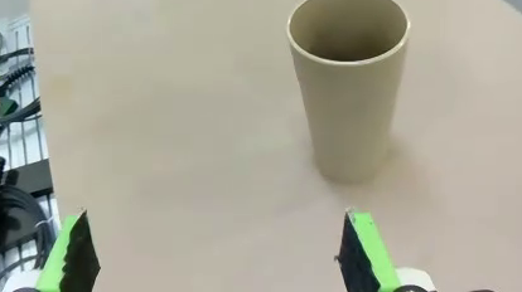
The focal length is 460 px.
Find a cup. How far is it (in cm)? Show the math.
Pixel: (348, 33)
Edge pixels: (299, 85), (399, 85)
Apparent size = 399 − 299 = 100 px
Actual size ≈ 7.3 cm
Depth = focal length × actual size / apparent size = 460 × 7.3 / 100 = 33.6 cm
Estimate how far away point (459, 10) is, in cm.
51.6
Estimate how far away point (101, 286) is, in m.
0.374
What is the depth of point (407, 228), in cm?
35.1
